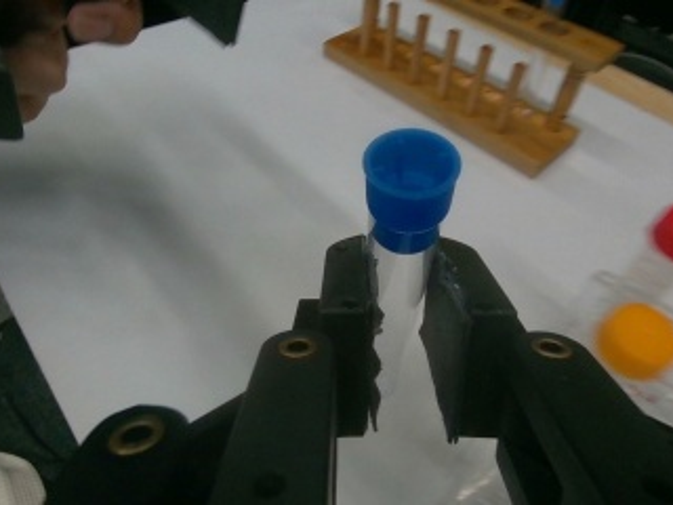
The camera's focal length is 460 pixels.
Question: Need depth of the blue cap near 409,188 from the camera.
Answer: 6.6 cm.

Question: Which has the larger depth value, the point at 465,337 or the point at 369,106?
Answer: The point at 369,106.

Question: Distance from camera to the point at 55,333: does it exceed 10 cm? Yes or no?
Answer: Yes.

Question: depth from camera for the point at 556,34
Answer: 32.6 cm.

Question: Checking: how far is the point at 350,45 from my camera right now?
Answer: 43.6 cm.

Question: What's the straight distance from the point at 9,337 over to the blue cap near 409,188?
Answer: 34.8 cm.

